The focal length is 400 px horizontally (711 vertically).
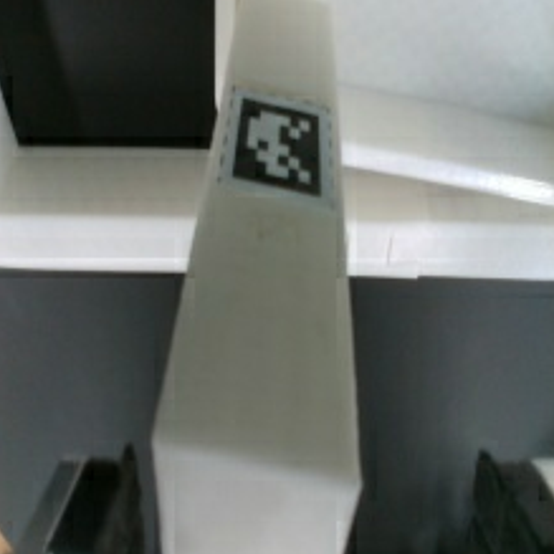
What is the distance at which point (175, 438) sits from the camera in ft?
0.221

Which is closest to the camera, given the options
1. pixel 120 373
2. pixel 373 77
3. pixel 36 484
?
pixel 373 77

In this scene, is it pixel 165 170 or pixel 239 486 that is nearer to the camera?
pixel 239 486

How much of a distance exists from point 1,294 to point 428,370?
0.283m

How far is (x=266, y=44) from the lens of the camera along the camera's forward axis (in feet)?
0.410

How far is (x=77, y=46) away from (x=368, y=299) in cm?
17.5

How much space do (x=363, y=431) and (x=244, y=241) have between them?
245 millimetres

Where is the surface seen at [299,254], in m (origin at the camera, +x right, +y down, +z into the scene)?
(0.005, -0.003, 0.088)

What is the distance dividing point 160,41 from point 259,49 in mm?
78

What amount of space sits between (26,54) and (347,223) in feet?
0.514

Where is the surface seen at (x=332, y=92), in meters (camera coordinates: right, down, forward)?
(0.017, -0.031, 0.118)

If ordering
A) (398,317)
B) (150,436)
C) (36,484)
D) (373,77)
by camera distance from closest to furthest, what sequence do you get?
(373,77) < (398,317) < (150,436) < (36,484)

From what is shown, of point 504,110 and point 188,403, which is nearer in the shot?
point 188,403

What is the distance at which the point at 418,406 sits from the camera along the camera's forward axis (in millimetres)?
294

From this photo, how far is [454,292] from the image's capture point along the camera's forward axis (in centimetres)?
24.3

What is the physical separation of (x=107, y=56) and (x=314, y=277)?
14.5cm

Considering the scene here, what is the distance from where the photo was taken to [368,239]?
19.0cm

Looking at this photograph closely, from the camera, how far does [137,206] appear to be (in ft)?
0.625

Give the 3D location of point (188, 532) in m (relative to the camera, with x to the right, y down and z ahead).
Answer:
(-0.017, 0.027, 0.076)

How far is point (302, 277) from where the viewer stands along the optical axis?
85mm

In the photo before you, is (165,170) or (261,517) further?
(165,170)

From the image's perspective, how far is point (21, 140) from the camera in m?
0.206

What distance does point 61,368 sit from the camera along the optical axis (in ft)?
0.939
